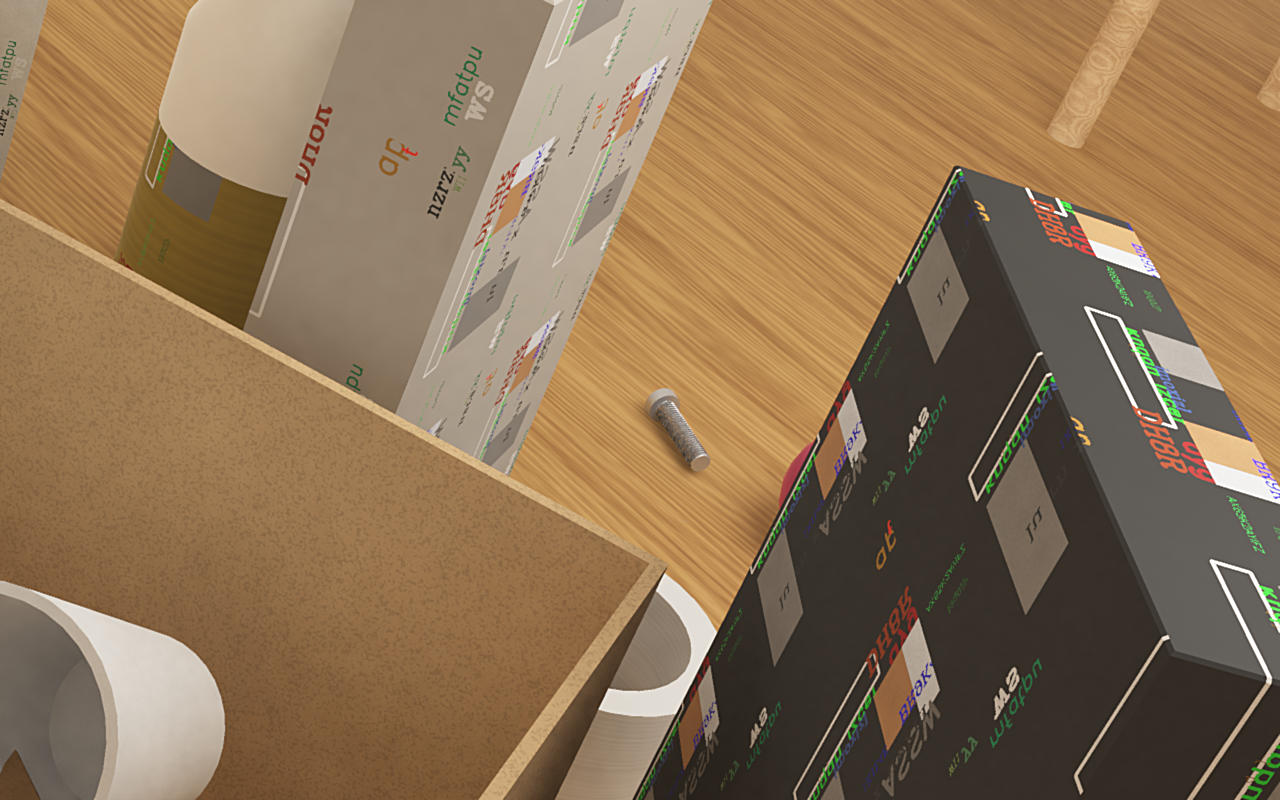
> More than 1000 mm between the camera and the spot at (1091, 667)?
Nope
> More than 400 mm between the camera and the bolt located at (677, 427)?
Yep
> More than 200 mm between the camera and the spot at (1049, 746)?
Yep
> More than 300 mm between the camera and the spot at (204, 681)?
Yep
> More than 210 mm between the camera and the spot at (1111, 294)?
Yep
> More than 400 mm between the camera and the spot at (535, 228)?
Yep
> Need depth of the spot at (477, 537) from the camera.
~603 mm
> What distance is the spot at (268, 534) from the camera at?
~626 mm
